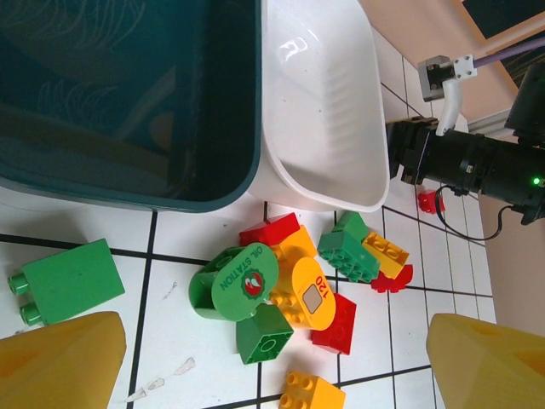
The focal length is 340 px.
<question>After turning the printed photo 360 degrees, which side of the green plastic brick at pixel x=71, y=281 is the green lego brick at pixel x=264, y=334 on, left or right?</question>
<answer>right</answer>
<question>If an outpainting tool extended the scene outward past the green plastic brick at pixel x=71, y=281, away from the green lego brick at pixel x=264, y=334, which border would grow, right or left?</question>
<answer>left</answer>
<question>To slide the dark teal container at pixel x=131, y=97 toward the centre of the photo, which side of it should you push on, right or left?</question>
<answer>left</answer>
